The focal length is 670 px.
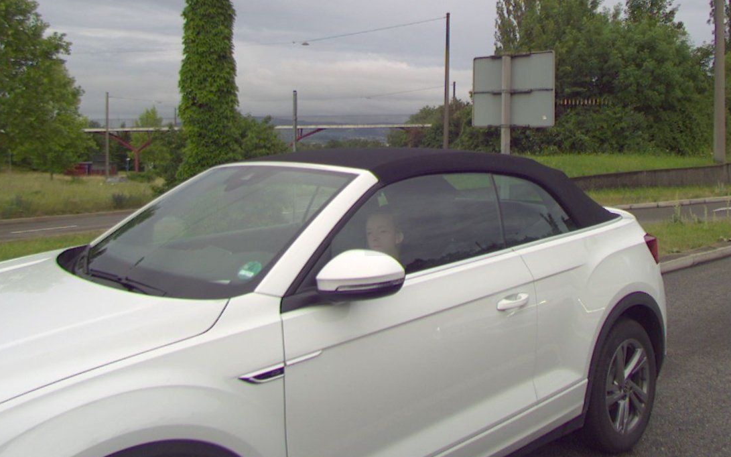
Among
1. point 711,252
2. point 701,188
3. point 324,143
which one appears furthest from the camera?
point 701,188

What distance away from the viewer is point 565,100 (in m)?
33.6

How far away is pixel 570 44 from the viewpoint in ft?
110

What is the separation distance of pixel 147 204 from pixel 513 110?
11.7 meters

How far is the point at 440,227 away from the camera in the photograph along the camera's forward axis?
4103 mm

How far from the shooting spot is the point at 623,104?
32198mm

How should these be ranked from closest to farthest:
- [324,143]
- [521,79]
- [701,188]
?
[324,143]
[521,79]
[701,188]

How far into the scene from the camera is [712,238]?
10891mm

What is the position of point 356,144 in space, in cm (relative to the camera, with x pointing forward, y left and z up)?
(314, 4, 39)

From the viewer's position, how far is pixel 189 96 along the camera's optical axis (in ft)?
47.5

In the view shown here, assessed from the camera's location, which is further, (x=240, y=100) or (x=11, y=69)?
(x=11, y=69)

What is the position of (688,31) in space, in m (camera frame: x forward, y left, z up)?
(34.70, -17.47, 10.24)

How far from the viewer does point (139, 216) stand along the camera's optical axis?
332cm

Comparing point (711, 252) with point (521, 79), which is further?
point (521, 79)

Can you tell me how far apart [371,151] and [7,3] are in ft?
104

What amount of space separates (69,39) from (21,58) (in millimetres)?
3162

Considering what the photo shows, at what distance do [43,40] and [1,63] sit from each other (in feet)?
6.56

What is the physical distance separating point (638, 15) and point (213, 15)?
96.4ft

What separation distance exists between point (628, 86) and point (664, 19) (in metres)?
8.05

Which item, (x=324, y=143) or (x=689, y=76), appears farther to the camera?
(x=689, y=76)

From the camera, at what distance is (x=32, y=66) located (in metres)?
30.1

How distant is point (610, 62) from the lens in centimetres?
3179

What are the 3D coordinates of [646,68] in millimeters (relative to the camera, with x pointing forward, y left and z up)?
(31372, -13654, 7467)
